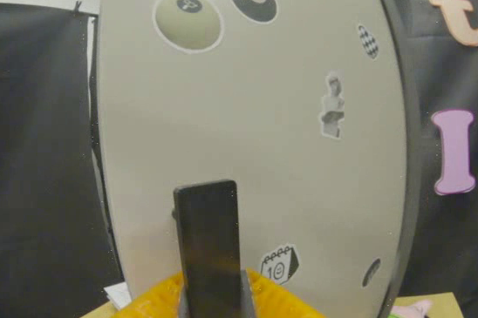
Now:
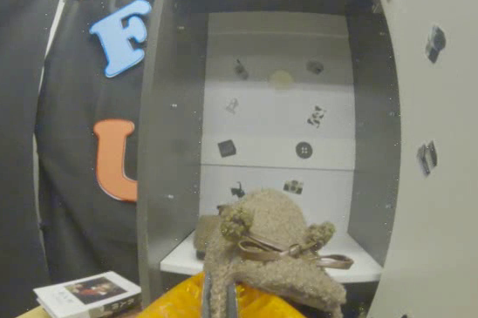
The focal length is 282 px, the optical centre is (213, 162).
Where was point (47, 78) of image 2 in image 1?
[93, 100]
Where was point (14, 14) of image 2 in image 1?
[47, 45]
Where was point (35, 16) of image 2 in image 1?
[69, 43]
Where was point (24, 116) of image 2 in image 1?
[80, 136]
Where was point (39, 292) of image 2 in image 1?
[109, 290]
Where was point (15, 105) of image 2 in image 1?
[69, 128]
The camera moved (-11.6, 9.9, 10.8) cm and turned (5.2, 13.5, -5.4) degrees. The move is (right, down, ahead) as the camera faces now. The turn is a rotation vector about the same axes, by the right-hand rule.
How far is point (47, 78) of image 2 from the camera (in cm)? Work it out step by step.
Match in image 1: (93, 100)
Lens distortion: too large to triangulate
Estimated depth ≈ 94.7 cm
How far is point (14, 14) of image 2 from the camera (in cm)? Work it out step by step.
Match in image 1: (47, 45)
Lens distortion: too large to triangulate
Estimated depth ≈ 73.5 cm
